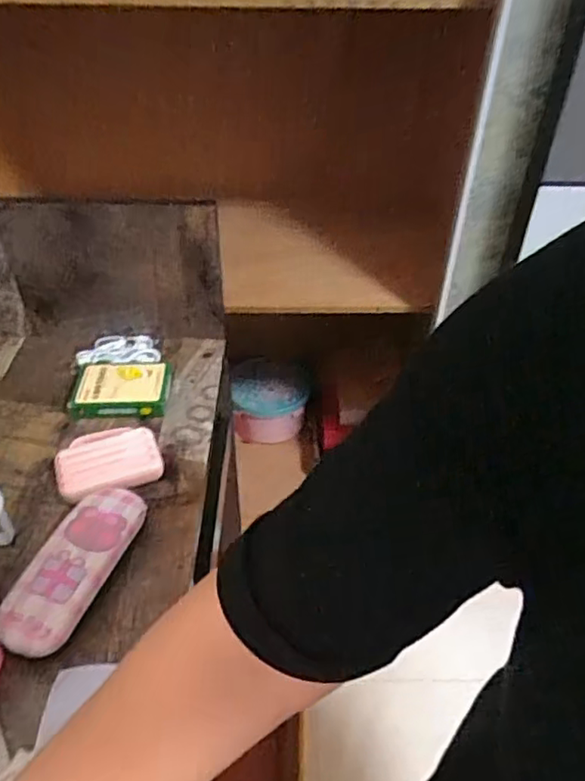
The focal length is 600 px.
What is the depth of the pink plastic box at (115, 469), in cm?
61.5
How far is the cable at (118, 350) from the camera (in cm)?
76.2
